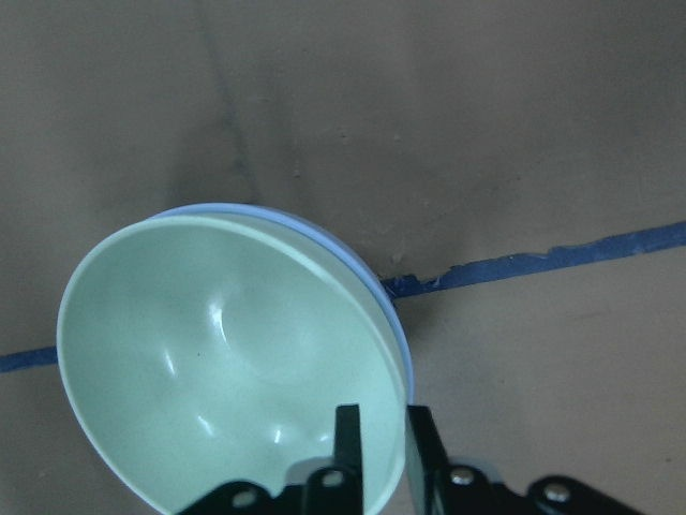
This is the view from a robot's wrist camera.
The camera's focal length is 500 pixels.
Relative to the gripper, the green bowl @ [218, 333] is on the left.
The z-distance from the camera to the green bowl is 23 cm.
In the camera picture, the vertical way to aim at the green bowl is up.
